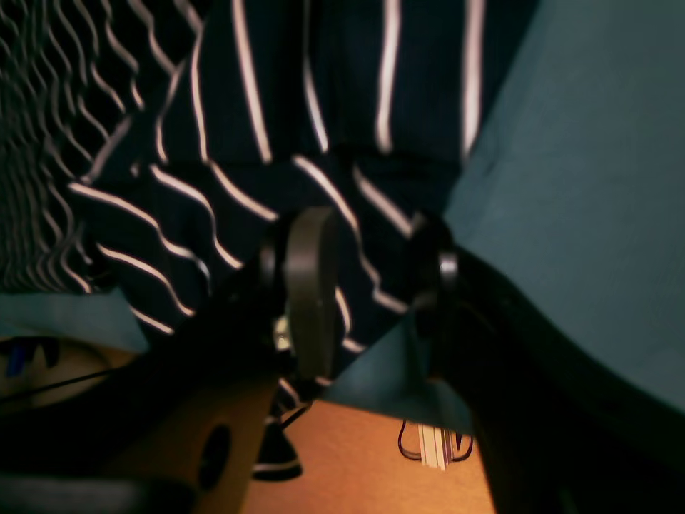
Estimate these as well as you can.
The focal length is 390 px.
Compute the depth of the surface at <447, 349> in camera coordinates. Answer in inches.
3.5 inches.
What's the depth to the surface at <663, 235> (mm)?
100 millimetres.
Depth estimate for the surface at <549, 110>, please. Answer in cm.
11.5 centimetres.
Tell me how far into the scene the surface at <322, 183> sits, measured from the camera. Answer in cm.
14.5 centimetres.
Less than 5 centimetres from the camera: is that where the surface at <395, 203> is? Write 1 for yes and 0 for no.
0
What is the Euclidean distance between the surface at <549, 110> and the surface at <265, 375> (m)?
0.110 metres.
